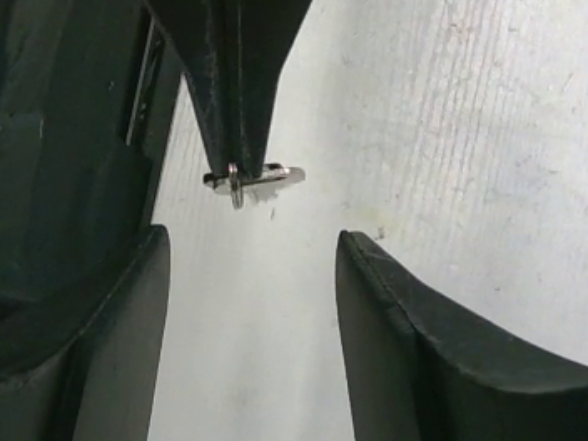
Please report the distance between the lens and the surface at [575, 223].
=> 30.3 centimeters
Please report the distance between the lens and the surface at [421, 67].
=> 30.5 centimeters
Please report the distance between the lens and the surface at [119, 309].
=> 9.9 centimeters
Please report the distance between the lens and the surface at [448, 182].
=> 30.6 centimeters
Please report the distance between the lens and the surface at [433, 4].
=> 30.4 centimeters
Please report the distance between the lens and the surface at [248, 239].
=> 31.2 centimeters
